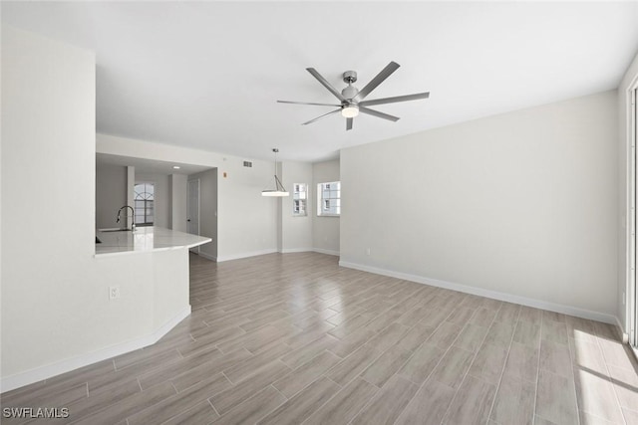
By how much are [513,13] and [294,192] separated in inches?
236

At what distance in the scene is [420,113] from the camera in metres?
3.37

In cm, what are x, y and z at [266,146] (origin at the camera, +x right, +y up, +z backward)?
(-116, 146, -521)

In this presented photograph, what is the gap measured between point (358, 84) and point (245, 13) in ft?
4.15

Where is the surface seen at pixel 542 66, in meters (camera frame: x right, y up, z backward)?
(2.12, 1.39, -2.23)

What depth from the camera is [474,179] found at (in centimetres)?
362

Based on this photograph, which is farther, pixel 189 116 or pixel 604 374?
pixel 189 116

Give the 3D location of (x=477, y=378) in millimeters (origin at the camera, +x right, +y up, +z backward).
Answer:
(1227, -1293, -1826)

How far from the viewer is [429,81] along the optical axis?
8.10ft

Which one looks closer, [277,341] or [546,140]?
[277,341]

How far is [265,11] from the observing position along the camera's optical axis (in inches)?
62.9

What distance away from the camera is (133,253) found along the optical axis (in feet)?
7.08

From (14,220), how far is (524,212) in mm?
5210

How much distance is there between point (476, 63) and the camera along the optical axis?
2.17 metres

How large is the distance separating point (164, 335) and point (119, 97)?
2835mm

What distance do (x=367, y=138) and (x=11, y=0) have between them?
428 cm

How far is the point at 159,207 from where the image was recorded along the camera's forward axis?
7.48 meters

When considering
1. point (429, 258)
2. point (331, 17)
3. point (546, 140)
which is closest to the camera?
point (331, 17)

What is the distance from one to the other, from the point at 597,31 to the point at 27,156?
4.38m

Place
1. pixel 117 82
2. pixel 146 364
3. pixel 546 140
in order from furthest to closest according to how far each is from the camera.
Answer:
1. pixel 546 140
2. pixel 117 82
3. pixel 146 364

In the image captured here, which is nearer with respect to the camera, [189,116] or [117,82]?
[117,82]

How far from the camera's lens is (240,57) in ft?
6.83

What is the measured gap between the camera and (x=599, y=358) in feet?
6.81
